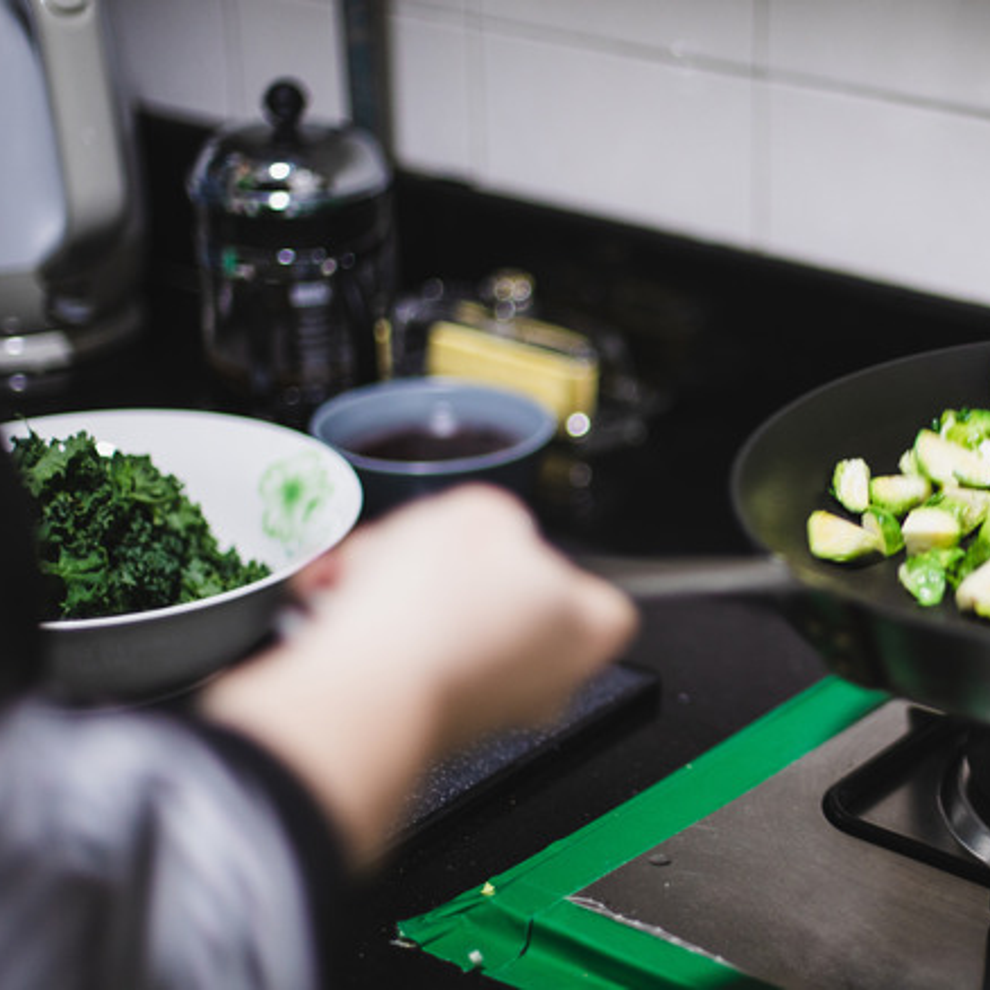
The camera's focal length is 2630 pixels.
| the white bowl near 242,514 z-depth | 123.3 cm |
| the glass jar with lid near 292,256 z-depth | 137.4 cm |
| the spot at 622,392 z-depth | 146.3 cm |
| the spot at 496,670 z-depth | 93.6 cm |
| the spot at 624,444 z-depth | 145.6 cm |
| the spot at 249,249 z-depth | 137.5 cm |
